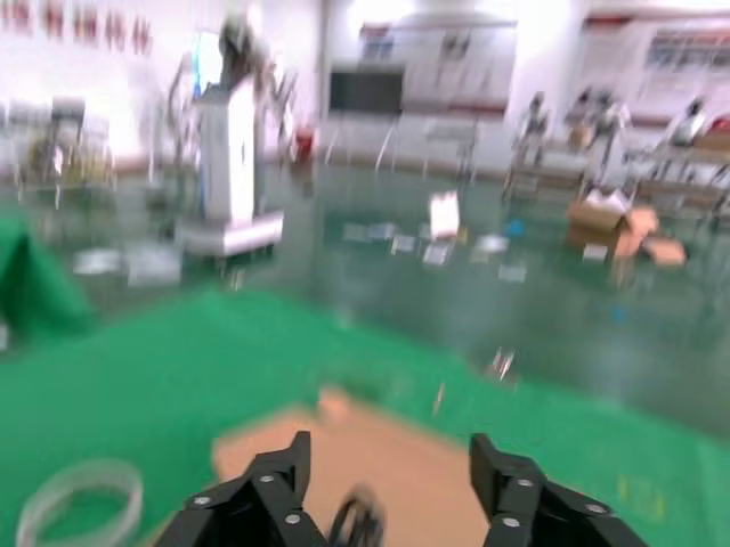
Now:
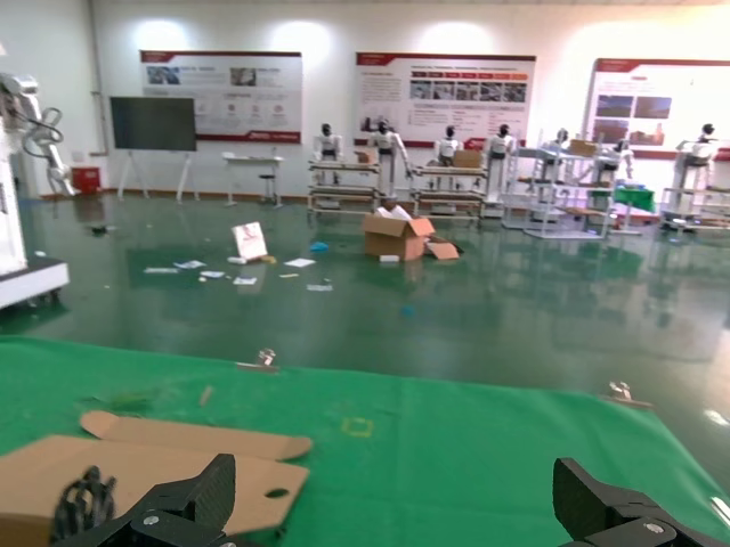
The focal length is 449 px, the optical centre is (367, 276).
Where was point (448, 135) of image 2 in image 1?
[691, 112]
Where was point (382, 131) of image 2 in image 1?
[603, 107]
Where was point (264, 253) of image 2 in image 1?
[455, 229]
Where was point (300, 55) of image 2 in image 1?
[517, 23]
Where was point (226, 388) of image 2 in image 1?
[460, 392]
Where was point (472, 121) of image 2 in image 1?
[726, 97]
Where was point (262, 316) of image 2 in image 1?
[448, 294]
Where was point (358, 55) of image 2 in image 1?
[586, 20]
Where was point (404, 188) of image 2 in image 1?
[619, 174]
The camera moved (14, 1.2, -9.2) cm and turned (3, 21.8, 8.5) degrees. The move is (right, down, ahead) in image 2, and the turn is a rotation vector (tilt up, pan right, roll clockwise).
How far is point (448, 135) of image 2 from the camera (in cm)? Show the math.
Same point in image 1: (691, 112)
Lens distortion: small
Without the rotation = (691, 112) rotated by (-3, -21.8, -8.5) degrees = (456, 135)
Shift in x = 456 - 448 = 8 px, too small to triangulate
Depth: about 630.6 cm
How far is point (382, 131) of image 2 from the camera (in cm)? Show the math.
Same point in image 1: (603, 107)
Lens distortion: small
Without the rotation = (603, 107) rotated by (-3, -21.8, -8.5) degrees = (390, 132)
Shift in x = 390 - 382 = 8 px, too small to triangulate
Depth: about 628.5 cm
